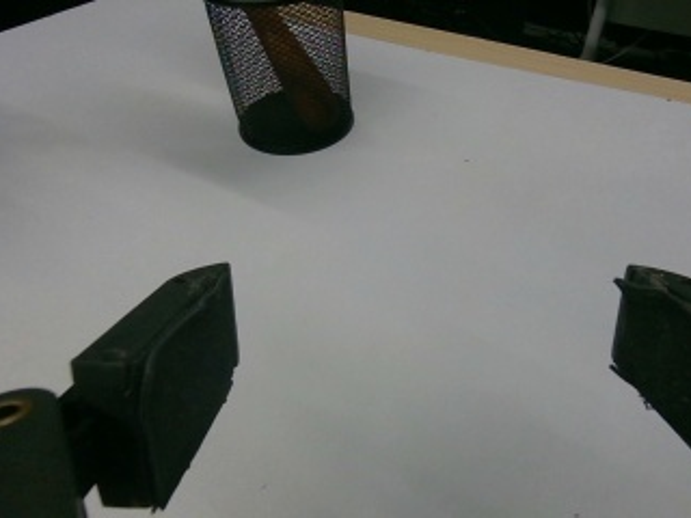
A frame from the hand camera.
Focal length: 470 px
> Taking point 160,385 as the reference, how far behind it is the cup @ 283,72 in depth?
about 21.2 cm
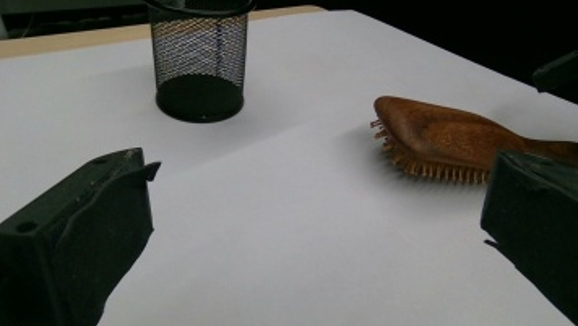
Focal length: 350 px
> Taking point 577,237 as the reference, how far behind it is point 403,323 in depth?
about 12.9 cm
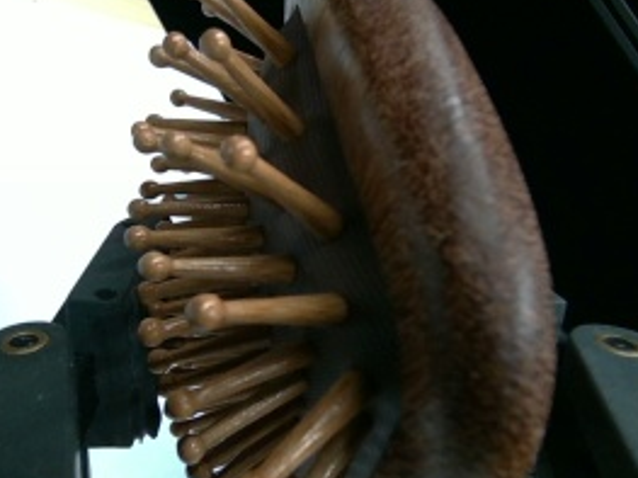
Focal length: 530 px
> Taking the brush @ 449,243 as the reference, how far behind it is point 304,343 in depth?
about 2.7 cm
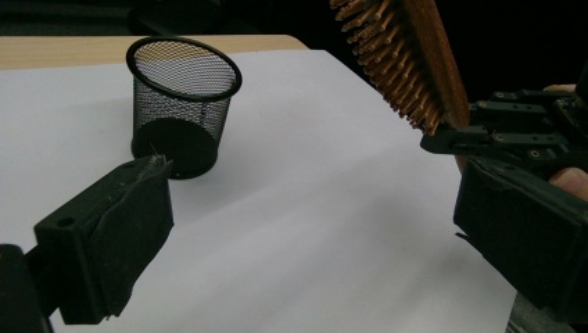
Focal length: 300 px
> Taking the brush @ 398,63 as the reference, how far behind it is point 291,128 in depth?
about 25.0 cm
